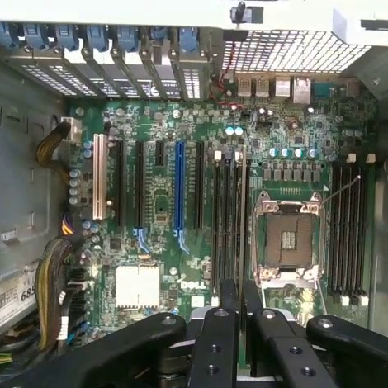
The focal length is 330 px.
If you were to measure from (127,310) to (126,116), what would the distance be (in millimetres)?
206

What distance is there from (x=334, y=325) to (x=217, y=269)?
25.1 cm

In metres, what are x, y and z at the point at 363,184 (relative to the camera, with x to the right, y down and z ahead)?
(0.181, -0.010, 0.337)

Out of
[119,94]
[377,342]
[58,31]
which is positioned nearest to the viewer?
[377,342]

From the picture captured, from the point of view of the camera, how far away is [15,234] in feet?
0.88

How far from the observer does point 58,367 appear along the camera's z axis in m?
0.08

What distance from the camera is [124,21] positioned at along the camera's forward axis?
0.624 ft

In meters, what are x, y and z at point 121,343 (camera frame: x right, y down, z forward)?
(-0.020, 0.041, 0.088)

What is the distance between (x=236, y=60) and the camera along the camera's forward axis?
259 millimetres

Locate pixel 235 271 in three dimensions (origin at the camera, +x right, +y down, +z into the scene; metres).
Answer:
(0.044, 0.083, 0.343)

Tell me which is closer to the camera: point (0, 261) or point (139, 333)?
point (139, 333)

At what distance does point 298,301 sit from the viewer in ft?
1.13

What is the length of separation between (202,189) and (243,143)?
0.214ft

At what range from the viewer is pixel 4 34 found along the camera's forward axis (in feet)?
0.71

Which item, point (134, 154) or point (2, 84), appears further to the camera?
point (134, 154)

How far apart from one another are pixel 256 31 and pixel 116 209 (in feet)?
0.74

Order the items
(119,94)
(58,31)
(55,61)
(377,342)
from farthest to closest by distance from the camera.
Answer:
1. (119,94)
2. (55,61)
3. (58,31)
4. (377,342)

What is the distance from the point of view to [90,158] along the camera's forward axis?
345mm

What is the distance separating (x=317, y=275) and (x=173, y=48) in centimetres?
26.7

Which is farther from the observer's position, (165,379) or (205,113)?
(205,113)

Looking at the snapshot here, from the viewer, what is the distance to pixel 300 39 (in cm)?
20.8

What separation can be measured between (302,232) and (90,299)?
0.24 m

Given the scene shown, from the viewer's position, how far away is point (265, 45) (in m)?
0.22
